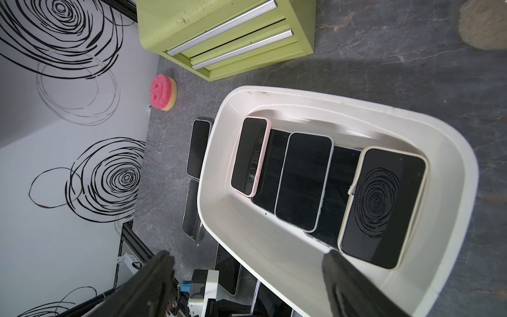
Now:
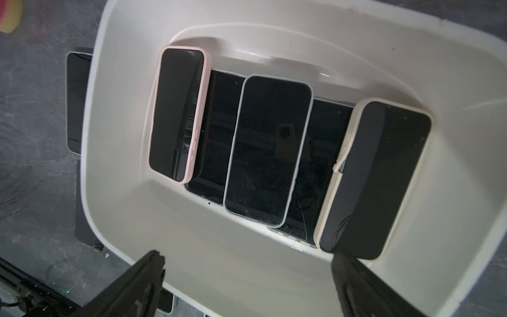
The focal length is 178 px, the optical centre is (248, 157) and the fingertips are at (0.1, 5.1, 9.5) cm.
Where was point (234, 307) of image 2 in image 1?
[279, 283]
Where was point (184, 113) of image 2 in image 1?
[252, 152]
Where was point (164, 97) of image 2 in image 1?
[242, 144]
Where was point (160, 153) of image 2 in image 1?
[237, 177]
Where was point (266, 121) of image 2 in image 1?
[303, 160]
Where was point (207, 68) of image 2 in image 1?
[268, 129]
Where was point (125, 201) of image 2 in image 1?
[216, 205]
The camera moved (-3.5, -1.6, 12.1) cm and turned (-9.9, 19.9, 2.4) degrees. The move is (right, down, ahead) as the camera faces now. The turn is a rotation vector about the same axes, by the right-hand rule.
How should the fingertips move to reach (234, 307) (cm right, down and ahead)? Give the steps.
In image 1: (279, 283)
Lens distortion: small
With the camera's turn undone = (279, 283) rotated by (9.9, -19.9, -2.4) degrees = (221, 241)
Parallax in y = 241 - 307 = -66 px
Pixels from centre = 241 - 157 = 84 px
Depth = (focal length * move down - pixels from centre * move ahead) / parallax = (178 * (-1.6) - 84 * 12.1) / (-66) = (-284.8 - 1016.4) / (-66) = -1301.2 / (-66) = 19.7 cm
Right of the camera ~ -1.5 cm
Down from the camera ~ 15.5 cm
Offset = (right, down, depth) - fingertips = (-1.5, 15.5, 19.7) - (0.1, 5.1, 9.5) = (-1.6, 10.4, 10.2) cm
Is that point where the fingertips would close? no
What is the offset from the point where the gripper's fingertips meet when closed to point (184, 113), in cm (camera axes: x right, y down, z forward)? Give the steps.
In image 1: (252, 152)
Lens distortion: small, but non-square pixels can throw off triangulation
Depth by eye ~ 21.3 cm
Right of the camera ~ -7.6 cm
Down from the camera ~ -4.9 cm
Offset = (right, down, depth) - fingertips = (-7.6, -4.9, 21.3) - (0.1, 5.1, 9.5) = (-7.7, -10.0, 11.8) cm
Is that point where the fingertips would close? no
